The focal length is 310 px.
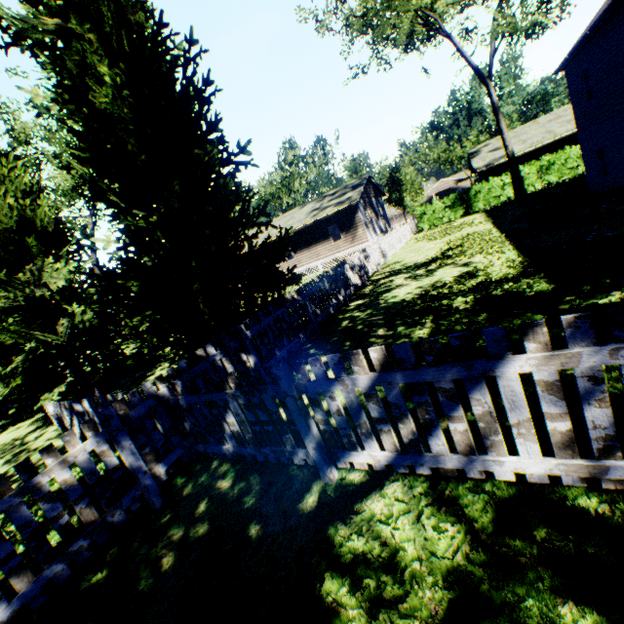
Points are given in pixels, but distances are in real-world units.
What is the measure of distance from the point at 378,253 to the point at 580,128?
1228 centimetres

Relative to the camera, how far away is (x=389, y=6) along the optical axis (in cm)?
1675

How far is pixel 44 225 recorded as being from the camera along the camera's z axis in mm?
10617

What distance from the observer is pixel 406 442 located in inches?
106

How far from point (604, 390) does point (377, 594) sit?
195cm

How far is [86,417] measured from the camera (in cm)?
700

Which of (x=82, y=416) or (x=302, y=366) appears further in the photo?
(x=82, y=416)

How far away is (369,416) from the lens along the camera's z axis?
13.4 ft

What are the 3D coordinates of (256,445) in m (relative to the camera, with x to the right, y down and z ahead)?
(-0.67, 1.62, 3.80)

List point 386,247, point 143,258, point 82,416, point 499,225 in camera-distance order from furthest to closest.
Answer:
point 386,247 → point 499,225 → point 143,258 → point 82,416

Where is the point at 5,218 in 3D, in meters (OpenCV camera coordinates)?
(-9.42, -2.86, 9.59)

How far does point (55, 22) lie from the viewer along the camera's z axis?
625cm

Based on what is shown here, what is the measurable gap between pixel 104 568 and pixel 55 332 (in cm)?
953

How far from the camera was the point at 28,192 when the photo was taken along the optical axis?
9984 millimetres

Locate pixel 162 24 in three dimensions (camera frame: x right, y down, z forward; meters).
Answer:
(-3.25, -6.24, 6.79)

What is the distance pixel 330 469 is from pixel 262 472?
107 cm

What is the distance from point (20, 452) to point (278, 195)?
59680 millimetres

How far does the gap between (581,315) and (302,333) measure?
20.8 feet

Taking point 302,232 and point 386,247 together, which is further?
point 302,232

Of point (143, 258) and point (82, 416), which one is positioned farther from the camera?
point (143, 258)

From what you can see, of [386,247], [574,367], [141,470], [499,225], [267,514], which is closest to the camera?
[574,367]

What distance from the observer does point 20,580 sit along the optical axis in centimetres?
282

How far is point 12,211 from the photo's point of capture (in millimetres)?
9609
